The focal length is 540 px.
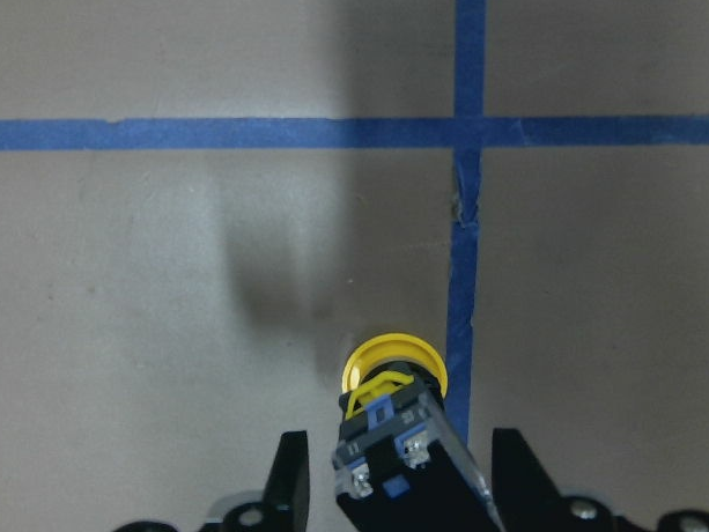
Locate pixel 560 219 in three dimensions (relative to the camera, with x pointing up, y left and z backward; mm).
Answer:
(17, -74, -195)

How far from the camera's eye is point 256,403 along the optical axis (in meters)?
0.211

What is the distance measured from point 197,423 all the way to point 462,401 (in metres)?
0.104

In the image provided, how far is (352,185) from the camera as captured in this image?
0.190m

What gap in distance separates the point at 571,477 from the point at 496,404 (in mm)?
48

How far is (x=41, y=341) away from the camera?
0.663ft

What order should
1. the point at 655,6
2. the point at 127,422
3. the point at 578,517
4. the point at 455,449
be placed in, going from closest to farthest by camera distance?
the point at 578,517
the point at 455,449
the point at 655,6
the point at 127,422

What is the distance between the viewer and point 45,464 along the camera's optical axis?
21.5cm

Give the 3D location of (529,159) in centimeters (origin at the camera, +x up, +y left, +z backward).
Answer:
(3.8, -6.1, -18.9)

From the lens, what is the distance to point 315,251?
0.196m

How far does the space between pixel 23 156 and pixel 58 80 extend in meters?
0.029

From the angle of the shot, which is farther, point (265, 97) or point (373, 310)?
point (373, 310)

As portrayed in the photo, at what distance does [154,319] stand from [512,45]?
0.159m

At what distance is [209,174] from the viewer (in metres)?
0.188

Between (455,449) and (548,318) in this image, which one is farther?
(548,318)

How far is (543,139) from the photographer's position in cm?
18.7

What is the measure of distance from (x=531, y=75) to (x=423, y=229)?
0.208 ft

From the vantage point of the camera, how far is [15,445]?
21.3 centimetres

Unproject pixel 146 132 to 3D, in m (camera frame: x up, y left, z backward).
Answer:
(0.045, 0.070, -0.184)

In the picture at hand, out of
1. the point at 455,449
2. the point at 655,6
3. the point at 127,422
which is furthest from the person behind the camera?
the point at 127,422

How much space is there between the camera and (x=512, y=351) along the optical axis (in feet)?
0.681

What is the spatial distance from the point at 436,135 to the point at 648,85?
7.5 cm

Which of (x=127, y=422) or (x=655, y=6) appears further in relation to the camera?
(x=127, y=422)
